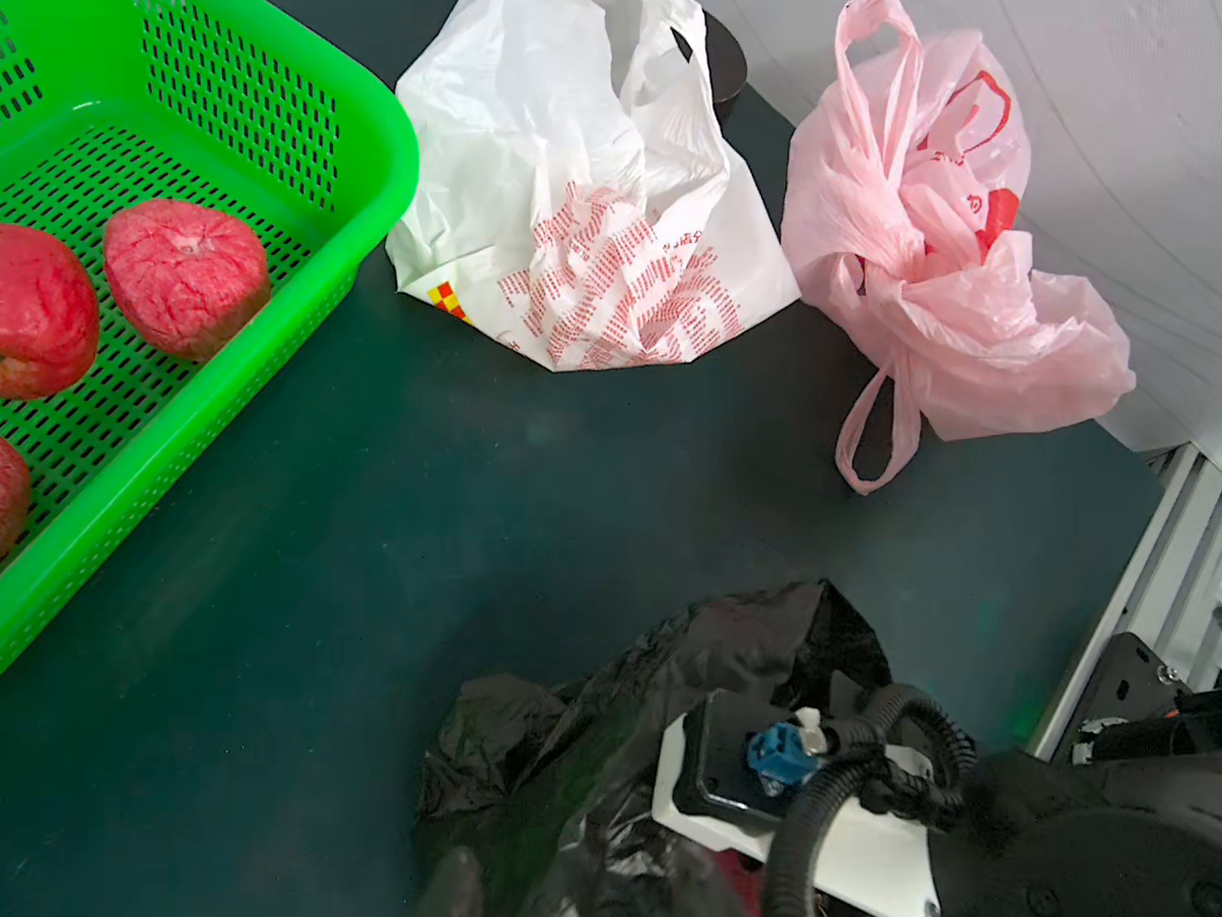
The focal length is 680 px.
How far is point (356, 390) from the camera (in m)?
0.393
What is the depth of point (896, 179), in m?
0.395
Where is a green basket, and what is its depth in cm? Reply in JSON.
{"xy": [40, 73], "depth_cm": 38.3}
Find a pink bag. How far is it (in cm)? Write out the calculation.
Pixel: (994, 339)
Endpoints: (848, 4), (992, 433)
Apparent span = sqrt((992 - 848)^2 + (433 - 4)^2) = 453 px
True span ≈ 24.4 cm
Depth = focal length * true span / apparent span = 680 * 24.4 / 453 = 36.6 cm
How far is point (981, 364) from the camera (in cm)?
36.2
